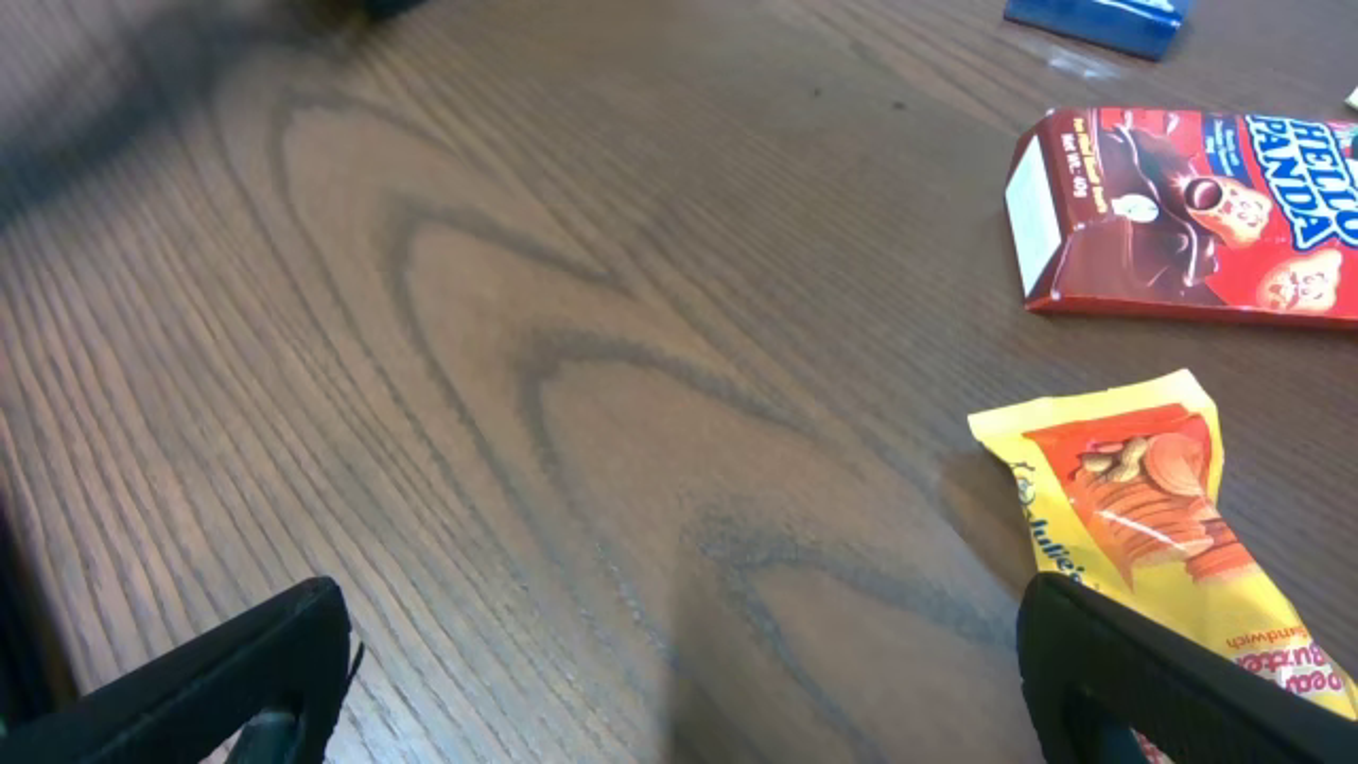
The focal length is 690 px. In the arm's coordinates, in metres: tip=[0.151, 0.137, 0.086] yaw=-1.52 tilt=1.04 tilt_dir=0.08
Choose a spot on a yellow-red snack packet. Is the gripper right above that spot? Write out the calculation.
Yellow-red snack packet: at (1110, 455)
Going straight down, the gripper lands at: (689, 737)
Error right in the image ≈ 0.115 m
Error up in the image ≈ 0.064 m
Image right, in the arm's axes = (cos(yaw), sin(yaw)) = (cos(-1.52), sin(-1.52)) = (0.051, -0.999)
Image up, in the arm's axes = (-sin(yaw), cos(yaw)) = (0.999, 0.051)
Move = error right * image right + error up * image up = 0.115 * (0.051, -0.999) + 0.064 * (0.999, 0.051) = (0.070, -0.112) m
Goal = tip + move = (0.151, 0.137) + (0.070, -0.112) = (0.221, 0.025) m
Distance to move = sqrt(0.070^2 + (-0.112)^2) = 0.132 m
Lined up (within 0.02 m)? 0.132 >= 0.02, so no
